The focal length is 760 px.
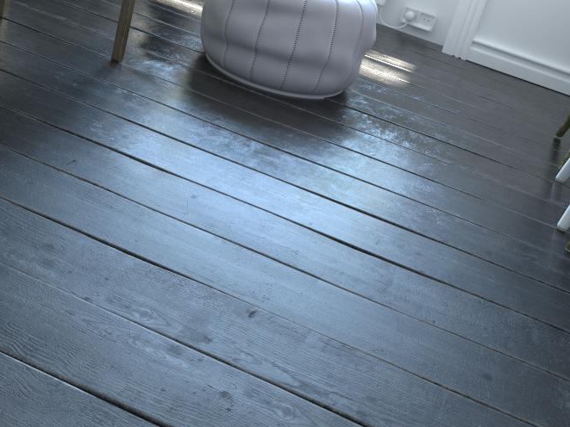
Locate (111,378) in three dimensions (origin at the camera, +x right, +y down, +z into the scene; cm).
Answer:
(-26, 24, 121)

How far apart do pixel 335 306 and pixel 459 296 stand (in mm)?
312

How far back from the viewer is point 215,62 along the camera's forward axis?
2559 mm

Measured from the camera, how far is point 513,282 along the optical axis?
1.78 meters

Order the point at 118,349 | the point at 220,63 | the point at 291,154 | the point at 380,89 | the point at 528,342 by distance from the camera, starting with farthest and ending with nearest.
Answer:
the point at 380,89
the point at 220,63
the point at 291,154
the point at 528,342
the point at 118,349

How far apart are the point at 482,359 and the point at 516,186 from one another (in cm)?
94

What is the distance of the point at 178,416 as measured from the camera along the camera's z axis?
1180mm

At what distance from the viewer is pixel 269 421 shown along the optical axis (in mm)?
1216

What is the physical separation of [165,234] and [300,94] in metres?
1.05

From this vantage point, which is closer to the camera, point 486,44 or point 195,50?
point 195,50

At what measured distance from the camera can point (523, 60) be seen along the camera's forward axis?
3.47m

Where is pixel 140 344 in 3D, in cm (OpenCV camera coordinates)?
(-23, 21, 129)

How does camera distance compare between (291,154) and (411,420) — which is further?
(291,154)

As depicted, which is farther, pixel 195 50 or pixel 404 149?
pixel 195 50

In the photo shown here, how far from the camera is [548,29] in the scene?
3.39 meters

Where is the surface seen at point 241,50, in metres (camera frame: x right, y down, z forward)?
(-0.14, -0.52, 2.42)

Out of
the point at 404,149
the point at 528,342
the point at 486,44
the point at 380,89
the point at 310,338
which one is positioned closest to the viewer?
the point at 310,338

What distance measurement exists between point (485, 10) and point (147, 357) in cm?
273

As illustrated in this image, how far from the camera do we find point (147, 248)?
1.53 meters

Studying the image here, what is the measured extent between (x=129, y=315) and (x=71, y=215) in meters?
0.32

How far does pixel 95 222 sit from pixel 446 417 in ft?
2.50

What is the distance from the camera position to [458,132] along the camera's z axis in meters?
2.60

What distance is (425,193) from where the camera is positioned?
2087mm
